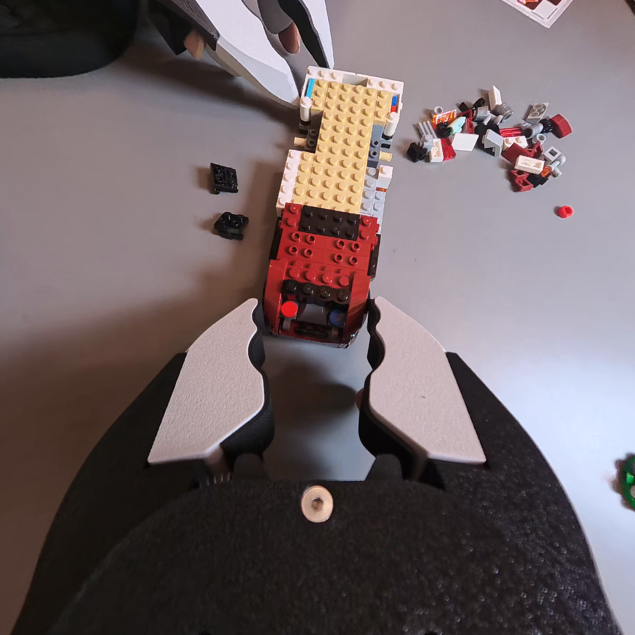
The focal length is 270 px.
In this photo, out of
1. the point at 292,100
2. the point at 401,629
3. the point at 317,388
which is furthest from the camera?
the point at 292,100

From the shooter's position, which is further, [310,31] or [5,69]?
[5,69]

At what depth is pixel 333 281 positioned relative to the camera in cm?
13.0

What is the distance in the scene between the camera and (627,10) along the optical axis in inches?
8.76

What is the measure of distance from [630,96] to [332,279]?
0.938 feet

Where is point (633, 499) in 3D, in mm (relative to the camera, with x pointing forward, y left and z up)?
(142, -168, -97)

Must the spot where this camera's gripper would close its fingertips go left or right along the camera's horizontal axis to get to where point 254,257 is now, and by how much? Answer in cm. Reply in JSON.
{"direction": "left", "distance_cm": 3.9}

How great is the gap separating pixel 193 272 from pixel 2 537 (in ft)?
0.528

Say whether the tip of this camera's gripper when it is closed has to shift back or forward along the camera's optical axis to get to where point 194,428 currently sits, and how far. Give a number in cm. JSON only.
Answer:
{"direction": "back", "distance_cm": 7.7}

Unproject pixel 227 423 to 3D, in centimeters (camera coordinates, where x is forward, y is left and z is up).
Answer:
(6.8, 2.3, -2.7)

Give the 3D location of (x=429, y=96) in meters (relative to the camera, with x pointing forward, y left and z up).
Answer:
(0.197, -0.083, 0.163)

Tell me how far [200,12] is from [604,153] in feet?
0.902

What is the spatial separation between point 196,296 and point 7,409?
0.114 meters

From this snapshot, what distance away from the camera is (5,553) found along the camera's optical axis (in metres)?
0.130

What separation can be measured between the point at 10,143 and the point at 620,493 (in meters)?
0.427

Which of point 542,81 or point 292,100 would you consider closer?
point 292,100

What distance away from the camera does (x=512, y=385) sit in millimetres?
156

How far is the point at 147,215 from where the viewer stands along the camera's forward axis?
170mm

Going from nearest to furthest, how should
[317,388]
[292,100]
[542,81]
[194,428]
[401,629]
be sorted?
1. [401,629]
2. [194,428]
3. [317,388]
4. [292,100]
5. [542,81]

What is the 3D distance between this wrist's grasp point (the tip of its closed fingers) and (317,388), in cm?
5.0

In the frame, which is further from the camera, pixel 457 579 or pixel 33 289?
pixel 33 289

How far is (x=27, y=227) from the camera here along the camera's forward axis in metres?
0.166

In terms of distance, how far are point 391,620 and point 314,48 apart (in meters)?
0.254

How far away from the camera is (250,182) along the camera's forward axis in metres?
0.178

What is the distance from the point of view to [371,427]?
7.1 centimetres

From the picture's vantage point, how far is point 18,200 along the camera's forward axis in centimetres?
16.9

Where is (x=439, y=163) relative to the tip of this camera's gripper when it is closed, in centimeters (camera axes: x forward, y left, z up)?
(4.2, -8.5, 9.9)
